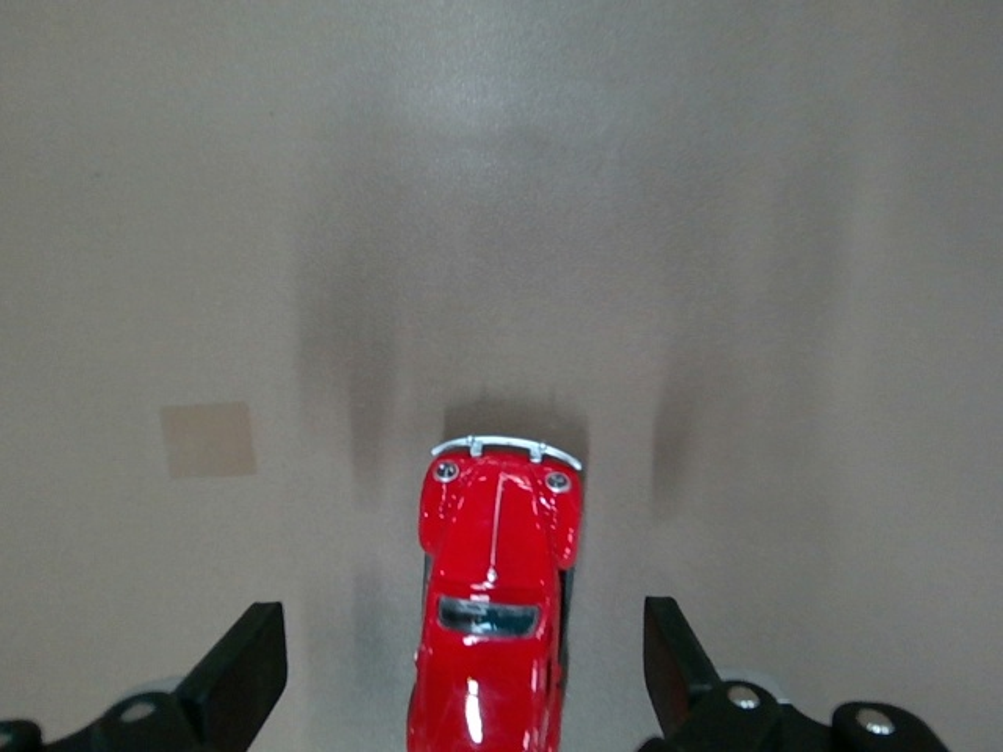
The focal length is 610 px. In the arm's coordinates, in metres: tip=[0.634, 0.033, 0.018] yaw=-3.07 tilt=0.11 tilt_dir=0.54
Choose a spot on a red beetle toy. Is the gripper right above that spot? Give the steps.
Red beetle toy: at (494, 588)
Where the gripper would land: (468, 612)
Error right in the image ≈ 0.008 m
Error up in the image ≈ 0.011 m
Image right, in the arm's axes = (cos(yaw), sin(yaw)) = (cos(-3.07), sin(-3.07)) = (-0.997, -0.072)
Image up, in the arm's axes = (-sin(yaw), cos(yaw)) = (0.072, -0.997)
Move = error right × image right + error up × image up = 0.008 × (-0.997, -0.072) + 0.011 × (0.072, -0.997) = (-0.007, -0.012) m
New position = tip + move = (0.634, 0.033) + (-0.007, -0.012) = (0.627, 0.021) m
Distance to move = √((-0.007)² + (-0.012)²) = 0.014 m
Lined up (within 0.02 m)? 0.014 < 0.02, so yes
